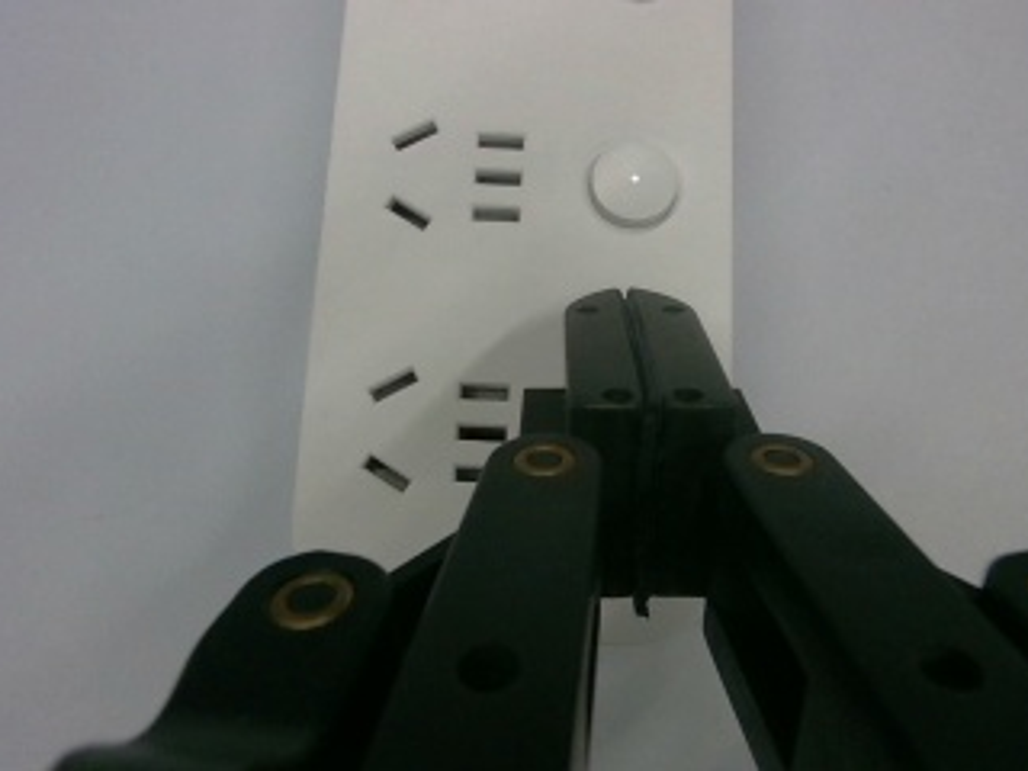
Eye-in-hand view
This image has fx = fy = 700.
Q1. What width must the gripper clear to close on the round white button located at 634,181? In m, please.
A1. Just about 0.015 metres.

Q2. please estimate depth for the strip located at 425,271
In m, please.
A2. Somewhere near 0.117 metres.

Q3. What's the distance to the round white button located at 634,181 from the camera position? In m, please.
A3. The round white button located at 634,181 sits about 0.119 metres away.

